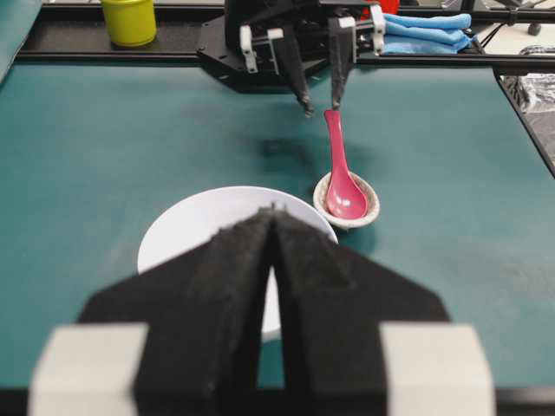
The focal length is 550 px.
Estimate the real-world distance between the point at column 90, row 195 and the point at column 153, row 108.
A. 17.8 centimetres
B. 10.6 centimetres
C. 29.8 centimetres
A
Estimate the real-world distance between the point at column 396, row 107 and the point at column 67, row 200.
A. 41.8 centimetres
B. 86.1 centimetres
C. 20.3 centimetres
A
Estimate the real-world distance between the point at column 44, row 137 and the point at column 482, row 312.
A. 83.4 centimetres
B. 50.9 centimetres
B
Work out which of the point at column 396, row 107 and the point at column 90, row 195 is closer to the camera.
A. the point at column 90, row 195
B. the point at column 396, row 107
A
